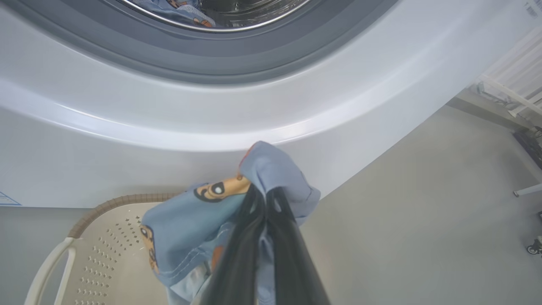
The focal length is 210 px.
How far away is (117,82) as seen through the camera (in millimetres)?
177

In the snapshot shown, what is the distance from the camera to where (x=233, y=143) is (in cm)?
24.2

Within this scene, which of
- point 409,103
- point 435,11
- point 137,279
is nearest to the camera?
point 435,11

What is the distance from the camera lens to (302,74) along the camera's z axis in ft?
0.62

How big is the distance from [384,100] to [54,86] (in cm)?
30.3

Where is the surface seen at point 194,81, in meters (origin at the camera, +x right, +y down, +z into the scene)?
(-0.068, -0.073, 0.186)

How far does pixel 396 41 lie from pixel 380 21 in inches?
1.01

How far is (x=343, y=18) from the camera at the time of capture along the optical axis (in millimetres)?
147

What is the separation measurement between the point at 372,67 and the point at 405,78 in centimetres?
3.4

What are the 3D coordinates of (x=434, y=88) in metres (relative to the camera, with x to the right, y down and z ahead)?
(0.156, -0.070, 0.191)

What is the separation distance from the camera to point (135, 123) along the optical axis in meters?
0.21

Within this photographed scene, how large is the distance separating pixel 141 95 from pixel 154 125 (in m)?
0.04

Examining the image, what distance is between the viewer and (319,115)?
0.23m

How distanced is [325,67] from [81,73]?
20.9 centimetres

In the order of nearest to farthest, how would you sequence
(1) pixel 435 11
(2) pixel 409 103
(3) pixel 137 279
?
(1) pixel 435 11 → (2) pixel 409 103 → (3) pixel 137 279

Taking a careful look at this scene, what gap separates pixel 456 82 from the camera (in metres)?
0.19

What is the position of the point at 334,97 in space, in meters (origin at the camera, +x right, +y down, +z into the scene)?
(0.066, -0.066, 0.212)

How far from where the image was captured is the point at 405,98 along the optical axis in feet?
0.66

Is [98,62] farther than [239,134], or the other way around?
[239,134]

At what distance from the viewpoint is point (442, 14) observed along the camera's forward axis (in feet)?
0.49

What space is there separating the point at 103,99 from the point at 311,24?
7.68 inches

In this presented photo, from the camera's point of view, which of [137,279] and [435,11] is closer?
[435,11]
